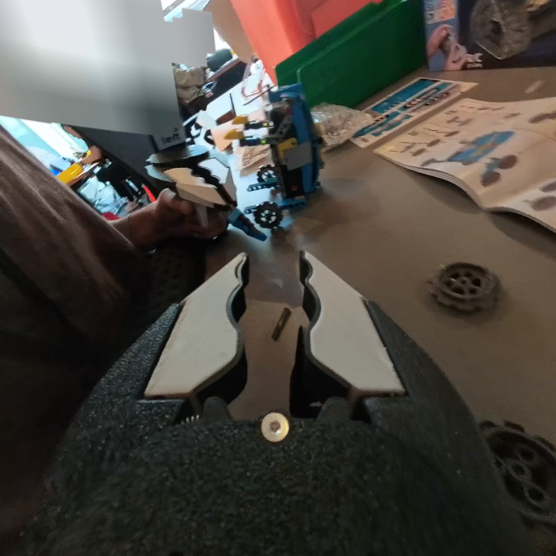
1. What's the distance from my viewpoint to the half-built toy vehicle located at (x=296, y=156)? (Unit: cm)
28.0
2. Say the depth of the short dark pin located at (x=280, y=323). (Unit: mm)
215
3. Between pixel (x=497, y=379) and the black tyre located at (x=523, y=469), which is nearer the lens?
black tyre located at (x=523, y=469)
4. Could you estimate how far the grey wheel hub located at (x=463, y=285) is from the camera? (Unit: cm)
16.1
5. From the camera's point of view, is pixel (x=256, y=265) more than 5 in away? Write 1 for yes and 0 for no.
1
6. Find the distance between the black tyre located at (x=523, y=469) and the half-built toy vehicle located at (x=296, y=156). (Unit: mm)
303
